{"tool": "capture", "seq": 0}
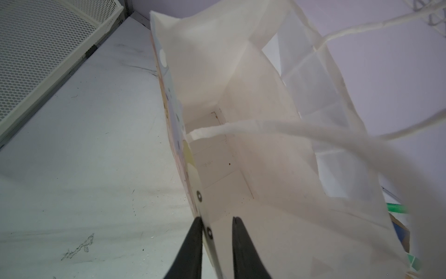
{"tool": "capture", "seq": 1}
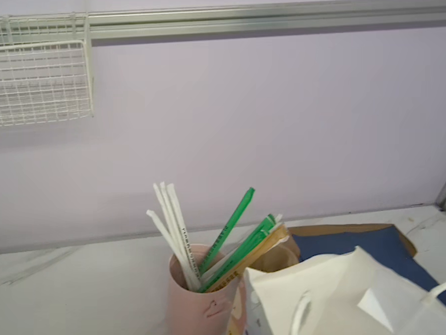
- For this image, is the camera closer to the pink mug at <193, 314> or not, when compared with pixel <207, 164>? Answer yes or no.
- Yes
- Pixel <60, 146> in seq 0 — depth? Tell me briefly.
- Pixel <60, 146> in seq 0 is at a depth of 10.8 inches.
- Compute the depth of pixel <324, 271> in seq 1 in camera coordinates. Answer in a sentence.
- The photo places pixel <324, 271> in seq 1 at a depth of 12.4 inches.
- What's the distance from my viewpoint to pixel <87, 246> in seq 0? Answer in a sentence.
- The distance between the lens and pixel <87, 246> in seq 0 is 10.1 inches.
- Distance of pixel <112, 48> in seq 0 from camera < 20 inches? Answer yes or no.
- Yes
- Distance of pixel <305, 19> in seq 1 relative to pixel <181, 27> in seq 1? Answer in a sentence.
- The straight-line distance between pixel <181, 27> in seq 1 and pixel <305, 19> in seq 1 is 7.7 inches.
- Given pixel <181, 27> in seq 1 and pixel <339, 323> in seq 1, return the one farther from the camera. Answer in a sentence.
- Depth comparison of pixel <181, 27> in seq 1 and pixel <339, 323> in seq 1: the farther is pixel <181, 27> in seq 1.
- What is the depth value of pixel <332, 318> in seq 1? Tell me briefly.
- The camera depth at pixel <332, 318> in seq 1 is 13.6 inches.
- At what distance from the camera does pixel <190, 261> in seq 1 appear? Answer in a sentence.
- From the lens, pixel <190, 261> in seq 1 is about 20.0 inches away.
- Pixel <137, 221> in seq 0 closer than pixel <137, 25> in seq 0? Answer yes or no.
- Yes
